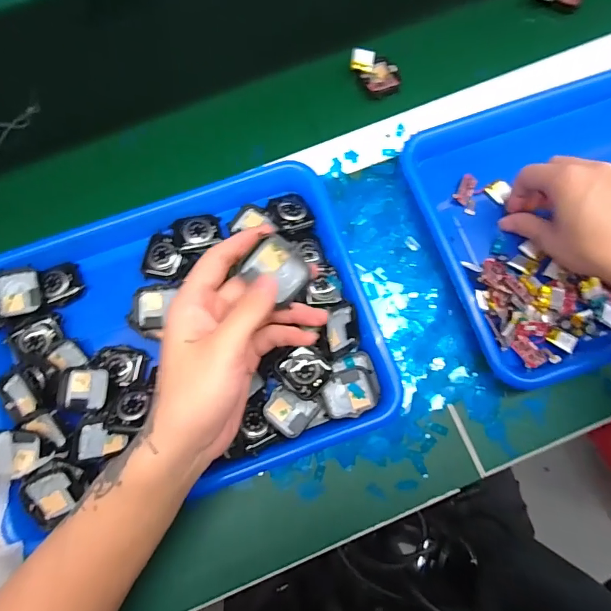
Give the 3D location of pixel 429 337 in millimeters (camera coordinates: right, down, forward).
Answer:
(112, 29, 386)

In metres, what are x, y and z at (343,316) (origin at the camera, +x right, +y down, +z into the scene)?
(0.033, 0.009, 0.368)

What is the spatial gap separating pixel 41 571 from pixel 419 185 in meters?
0.404

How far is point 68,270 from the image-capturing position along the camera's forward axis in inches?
15.11

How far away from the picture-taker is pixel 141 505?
24.4 centimetres

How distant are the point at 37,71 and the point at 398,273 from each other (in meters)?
0.430

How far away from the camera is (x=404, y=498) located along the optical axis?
1.176 feet

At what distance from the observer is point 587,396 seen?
1.213 ft

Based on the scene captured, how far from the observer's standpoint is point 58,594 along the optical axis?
252 millimetres

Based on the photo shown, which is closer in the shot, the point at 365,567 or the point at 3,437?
the point at 3,437

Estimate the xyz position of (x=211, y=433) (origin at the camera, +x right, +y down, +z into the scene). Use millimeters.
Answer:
(-55, 75, 248)

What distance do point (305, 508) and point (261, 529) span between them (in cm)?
4.2

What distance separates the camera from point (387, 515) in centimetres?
35.8

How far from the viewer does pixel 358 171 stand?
419mm

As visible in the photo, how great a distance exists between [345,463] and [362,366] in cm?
8.4

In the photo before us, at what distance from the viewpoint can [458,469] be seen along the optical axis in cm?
36.3

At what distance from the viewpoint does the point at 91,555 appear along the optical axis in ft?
0.810

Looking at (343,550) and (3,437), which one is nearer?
(3,437)

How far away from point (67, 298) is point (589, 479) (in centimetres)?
109.3

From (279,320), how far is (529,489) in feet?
3.326
